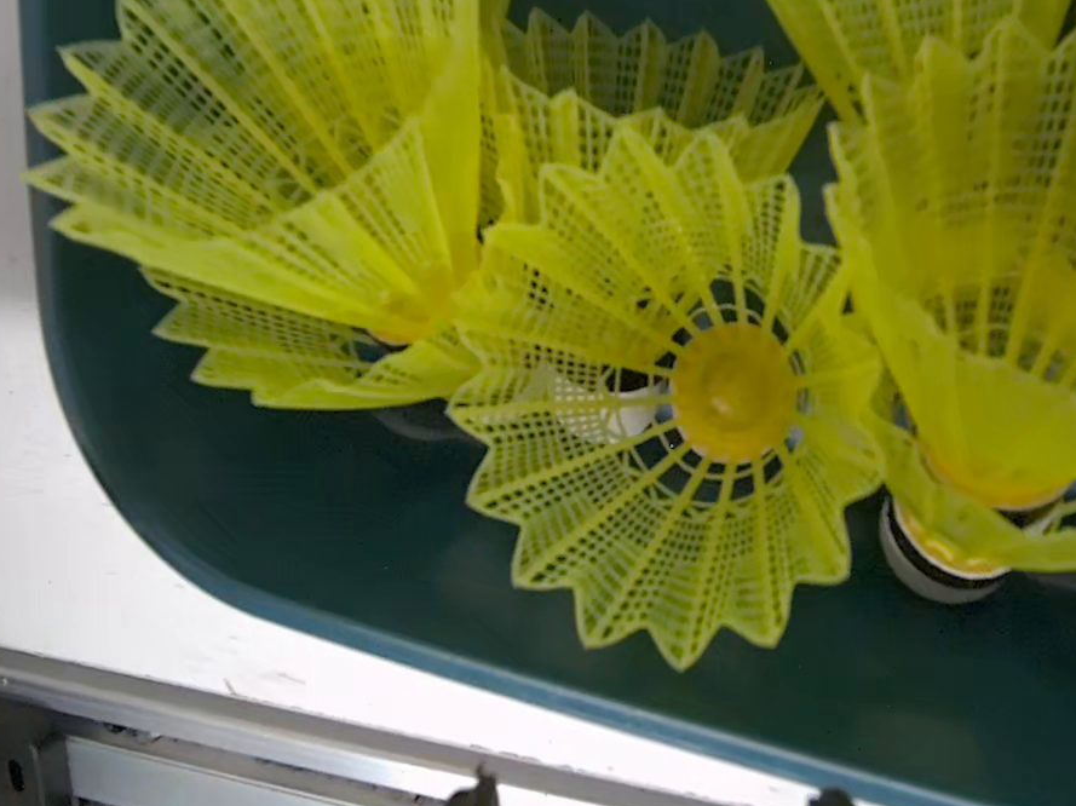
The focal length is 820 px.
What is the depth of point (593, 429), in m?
0.14
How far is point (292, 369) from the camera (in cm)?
14.0
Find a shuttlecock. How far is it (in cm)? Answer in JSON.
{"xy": [668, 393], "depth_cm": 14.1}
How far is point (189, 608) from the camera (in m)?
0.24
